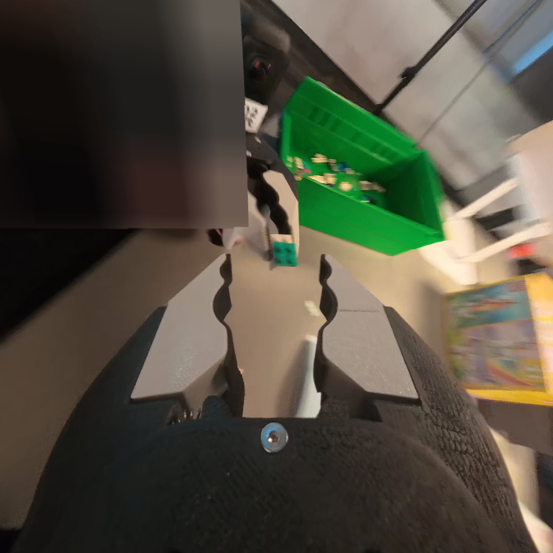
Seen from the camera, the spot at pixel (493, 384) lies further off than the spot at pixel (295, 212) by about 15.2 cm.
